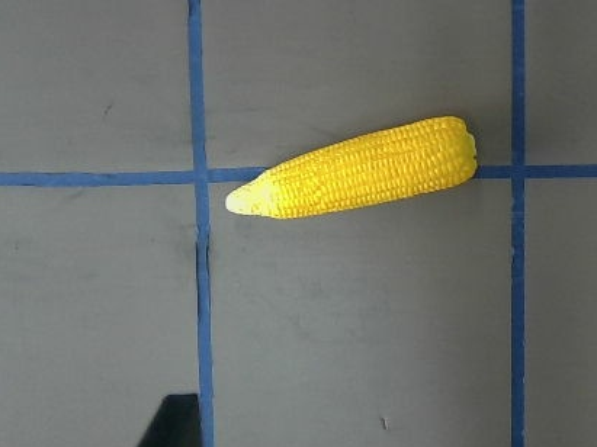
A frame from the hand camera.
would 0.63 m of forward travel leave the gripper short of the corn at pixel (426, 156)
No.
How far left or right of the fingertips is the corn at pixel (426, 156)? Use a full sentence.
The horizontal offset in the image from the tool tip to the corn at pixel (426, 156) is 0.041 m right.
